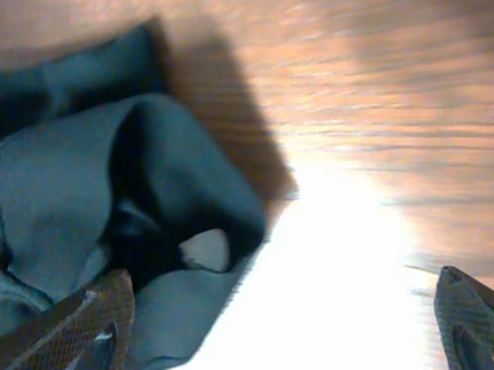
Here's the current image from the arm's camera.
**Left or right: which way must the jaws travel to line up with the black garment at [77, 175]? Reply in plain English.**
From the hand's current position, the black garment at [77, 175] is to the left.

**What depth would a depth sensor at the camera report for the black garment at [77, 175]? Measure in centimetres. Reply in plain English.**
Relative to the camera, the black garment at [77, 175] sits at a depth of 17.7 cm.

